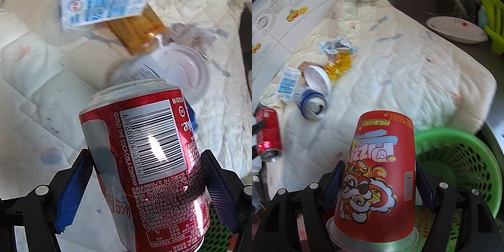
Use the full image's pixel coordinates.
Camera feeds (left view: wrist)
Give me the range from the camera to the spot at <84, 234>. Give it in millimeters. Answer in JSON. -> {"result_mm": 174}
Which is more close to camera, the red Coca-Cola can at <148, 165> or the spot at <161, 14>? Answer in JSON. -> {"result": "red Coca-Cola can at <148, 165>"}
Find the depth of the spot at <150, 247>. Give it in millimeters. Answer in JSON. -> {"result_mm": 88}
Could you estimate how far the spot at <133, 63> is from the camera? Give it in millimeters. Answer in JSON. -> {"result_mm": 195}
Compute the depth of the spot at <90, 160> in camera coordinates. Give it in millimeters. Answer in JSON. -> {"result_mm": 114}
Could you estimate how far the spot at <109, 51> is from the camera? Give it in millimeters. Answer in JSON. -> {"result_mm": 259}
The spot at <230, 17> is how far from the camera? Give it in millimeters. Answer in JSON. -> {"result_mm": 401}
